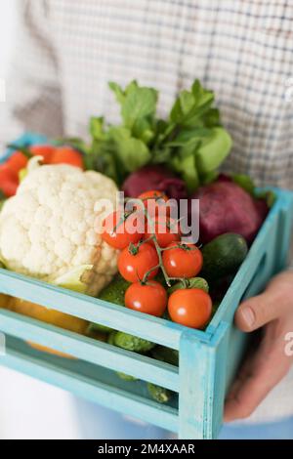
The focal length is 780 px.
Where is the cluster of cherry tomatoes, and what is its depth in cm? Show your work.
Pixel: (155, 258)
Edge pixels: (129, 212), (192, 327)
Apparent span = √((192 - 129)² + (327 - 212)²) = 131 px
True span ≈ 10.8 cm
Depth = focal length · true span / apparent span = 780 · 10.8 / 131 = 64.3 cm
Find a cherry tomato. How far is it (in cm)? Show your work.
Pixel: (190, 308)
Edge pixels: (168, 302), (211, 312)
Apparent span = √((211 - 168)² + (312 - 302)²) = 44 px
True span ≈ 3.5 cm
Depth = focal length · true span / apparent span = 780 · 3.5 / 44 = 62.0 cm
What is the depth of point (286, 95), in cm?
80.0
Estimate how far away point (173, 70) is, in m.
0.860
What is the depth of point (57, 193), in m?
0.702
